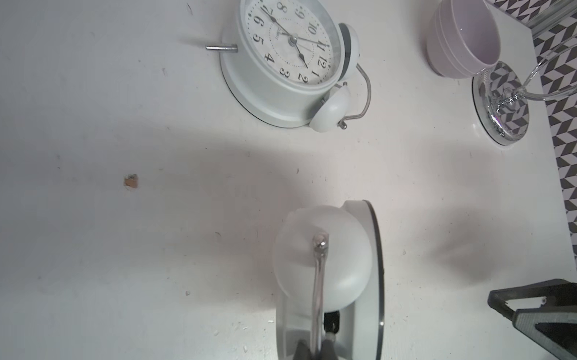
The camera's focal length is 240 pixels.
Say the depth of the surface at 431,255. 12.8 inches
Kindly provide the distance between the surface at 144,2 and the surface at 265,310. 11.4 inches
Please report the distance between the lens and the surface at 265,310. 8.6 inches
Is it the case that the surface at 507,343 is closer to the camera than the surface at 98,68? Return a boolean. False
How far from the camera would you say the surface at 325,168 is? 11.2 inches
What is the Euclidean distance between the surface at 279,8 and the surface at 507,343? 21.0 inches
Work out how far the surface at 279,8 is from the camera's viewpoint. 9.7 inches
